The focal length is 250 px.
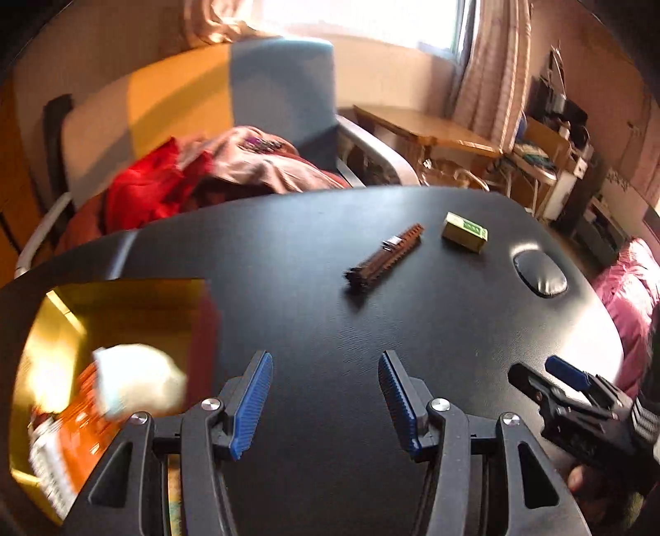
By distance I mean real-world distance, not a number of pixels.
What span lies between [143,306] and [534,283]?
1.884 feet

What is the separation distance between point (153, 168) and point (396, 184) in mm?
706

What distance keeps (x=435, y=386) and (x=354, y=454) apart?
101mm

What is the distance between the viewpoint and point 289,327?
10.01 inches

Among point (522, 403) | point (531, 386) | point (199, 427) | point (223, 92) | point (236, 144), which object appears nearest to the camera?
point (199, 427)

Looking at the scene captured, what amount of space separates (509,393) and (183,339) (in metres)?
0.36

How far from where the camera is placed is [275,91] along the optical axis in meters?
0.66

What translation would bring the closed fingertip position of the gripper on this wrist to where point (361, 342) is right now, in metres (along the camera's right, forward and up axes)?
(0.037, 0.117, -0.020)

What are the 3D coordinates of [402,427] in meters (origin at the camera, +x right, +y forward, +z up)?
(0.027, 0.076, -0.049)

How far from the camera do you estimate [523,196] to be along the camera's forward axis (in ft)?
4.47

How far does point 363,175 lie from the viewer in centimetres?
119.9

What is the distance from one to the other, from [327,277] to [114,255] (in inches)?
14.11

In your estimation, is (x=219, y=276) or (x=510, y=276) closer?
(x=219, y=276)

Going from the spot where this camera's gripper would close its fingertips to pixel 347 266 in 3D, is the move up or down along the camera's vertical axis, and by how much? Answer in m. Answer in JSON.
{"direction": "up", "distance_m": 0.061}

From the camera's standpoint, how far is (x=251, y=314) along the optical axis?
0.858 feet

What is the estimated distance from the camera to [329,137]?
32.21 inches

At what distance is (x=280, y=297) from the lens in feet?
0.91

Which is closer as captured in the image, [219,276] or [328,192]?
[219,276]

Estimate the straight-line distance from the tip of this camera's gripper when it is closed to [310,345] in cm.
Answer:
11.5

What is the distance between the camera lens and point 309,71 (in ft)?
2.12

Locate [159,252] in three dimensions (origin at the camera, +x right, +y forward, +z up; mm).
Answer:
(-247, 320, 53)

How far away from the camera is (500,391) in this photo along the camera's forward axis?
21.0 centimetres

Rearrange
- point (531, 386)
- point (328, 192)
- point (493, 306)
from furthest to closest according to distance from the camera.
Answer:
point (328, 192) > point (493, 306) > point (531, 386)

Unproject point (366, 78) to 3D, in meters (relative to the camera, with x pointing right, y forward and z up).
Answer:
(0.204, 0.922, 1.030)

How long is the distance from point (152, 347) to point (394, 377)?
24.8 cm

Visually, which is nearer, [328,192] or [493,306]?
[493,306]

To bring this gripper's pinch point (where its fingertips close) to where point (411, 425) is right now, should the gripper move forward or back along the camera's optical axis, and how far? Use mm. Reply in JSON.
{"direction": "back", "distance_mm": 62}
